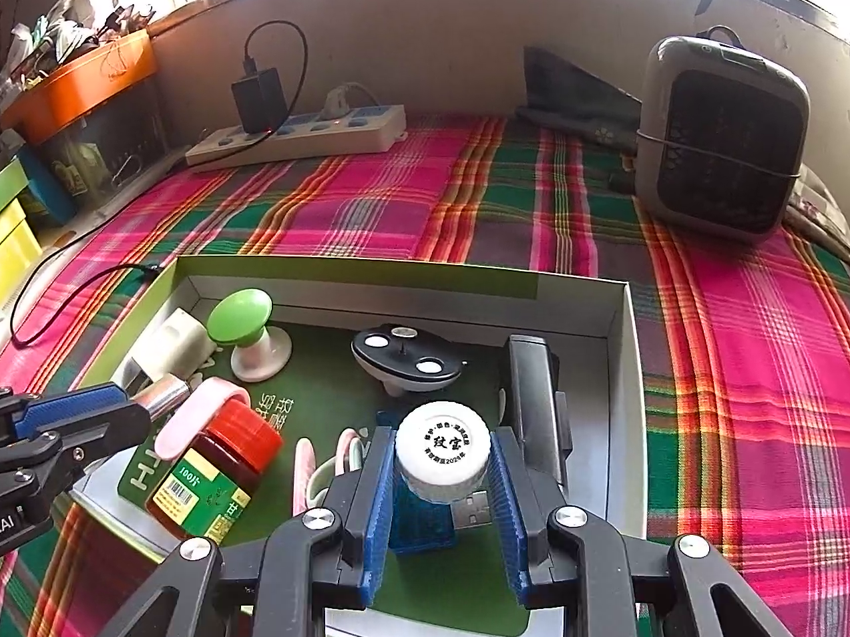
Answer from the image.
To keep the red-capped jar near (213,480) from colliding with the white cap near (443,441), which sideways direction in the image should it not be moved, right or left?
Right.

Which way, left or right, should you tell someone standing behind the camera and facing the same way to turn so the red-capped jar near (213,480) is straight ahead?
Left.

